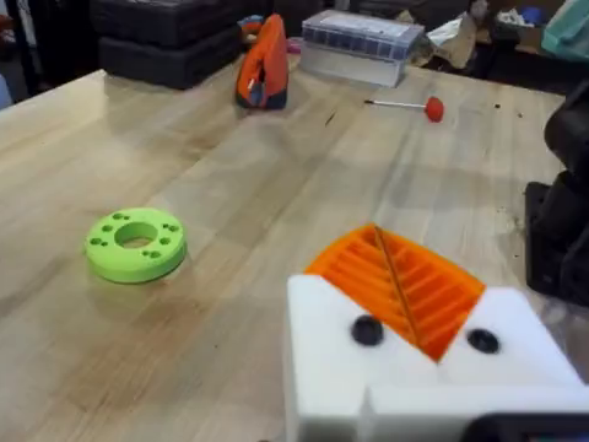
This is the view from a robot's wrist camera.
farther item, point x=578, y=214 vs point x=30, y=328: point x=578, y=214
point x=36, y=125 vs point x=167, y=102 farther: point x=167, y=102
depth of point x=286, y=201 (millimetres): 498
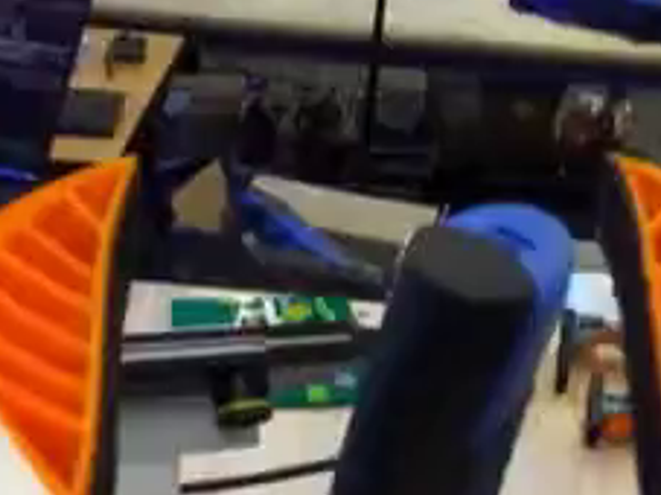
farther item, point x=275, y=135 vs point x=356, y=53: point x=275, y=135
point x=455, y=179 vs point x=266, y=467 farther: point x=455, y=179
depth of point x=499, y=16 (millimetres): 2574
